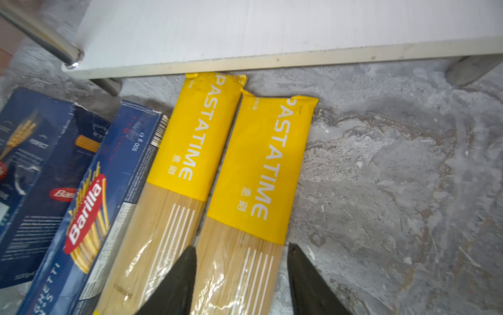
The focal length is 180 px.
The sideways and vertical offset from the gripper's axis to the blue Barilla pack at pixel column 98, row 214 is 16 cm to the left and 5 cm down.
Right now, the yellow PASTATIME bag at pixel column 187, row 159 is 13 cm from the gripper tips.
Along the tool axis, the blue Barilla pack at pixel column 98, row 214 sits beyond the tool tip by 8 cm.
